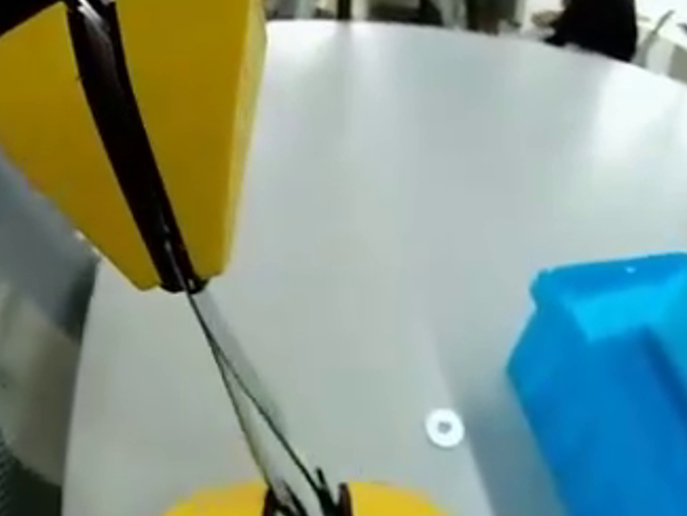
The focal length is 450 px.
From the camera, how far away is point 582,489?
13.6 centimetres

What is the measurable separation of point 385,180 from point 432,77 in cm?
24.6

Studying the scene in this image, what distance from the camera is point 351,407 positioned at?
0.576 feet

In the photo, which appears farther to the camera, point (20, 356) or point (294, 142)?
point (294, 142)

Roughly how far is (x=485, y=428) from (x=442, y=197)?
0.163 metres

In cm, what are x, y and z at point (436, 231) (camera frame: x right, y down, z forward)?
(5.6, -1.6, 26.6)

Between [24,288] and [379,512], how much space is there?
18.9 centimetres

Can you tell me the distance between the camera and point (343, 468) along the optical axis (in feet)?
0.510

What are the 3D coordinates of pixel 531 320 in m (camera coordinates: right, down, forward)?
(0.078, 0.025, 0.172)

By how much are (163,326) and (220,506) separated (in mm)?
126

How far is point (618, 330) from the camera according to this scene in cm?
20.8

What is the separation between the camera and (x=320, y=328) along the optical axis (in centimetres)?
20.4

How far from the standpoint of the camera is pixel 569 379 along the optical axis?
14.7 cm

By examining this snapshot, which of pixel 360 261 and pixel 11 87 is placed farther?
pixel 360 261

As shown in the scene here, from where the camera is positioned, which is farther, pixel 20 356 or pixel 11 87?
pixel 20 356

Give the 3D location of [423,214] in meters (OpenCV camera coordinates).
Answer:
(0.050, -0.027, 0.277)

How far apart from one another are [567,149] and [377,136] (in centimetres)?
19.0

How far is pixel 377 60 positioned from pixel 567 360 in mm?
454

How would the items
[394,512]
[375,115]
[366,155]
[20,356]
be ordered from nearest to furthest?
[394,512] → [20,356] → [366,155] → [375,115]

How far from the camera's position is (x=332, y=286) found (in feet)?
0.735

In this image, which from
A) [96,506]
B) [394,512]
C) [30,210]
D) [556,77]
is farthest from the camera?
[556,77]

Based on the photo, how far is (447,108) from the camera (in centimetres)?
40.8

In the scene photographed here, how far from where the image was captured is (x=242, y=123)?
0.060m
